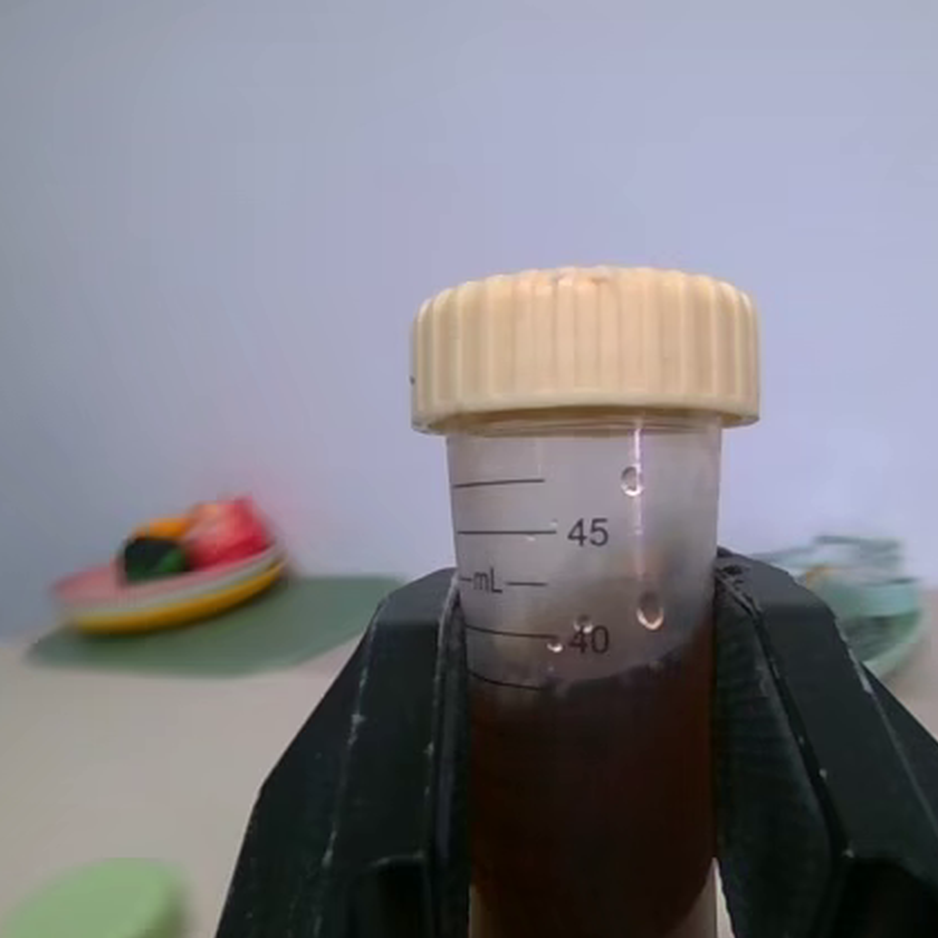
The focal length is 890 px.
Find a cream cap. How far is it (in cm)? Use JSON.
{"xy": [563, 336], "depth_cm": 7.3}
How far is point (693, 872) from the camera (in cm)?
8.5
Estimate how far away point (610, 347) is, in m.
0.073
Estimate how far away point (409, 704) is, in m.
0.070
